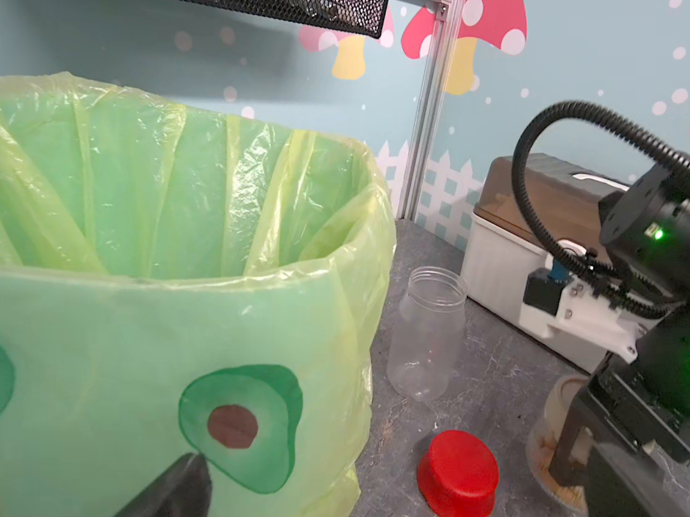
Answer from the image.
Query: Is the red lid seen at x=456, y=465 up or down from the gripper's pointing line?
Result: You'd move down.
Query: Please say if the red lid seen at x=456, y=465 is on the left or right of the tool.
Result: Right, that's it.
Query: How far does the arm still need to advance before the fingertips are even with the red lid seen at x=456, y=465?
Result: Close to 17.2 centimetres.
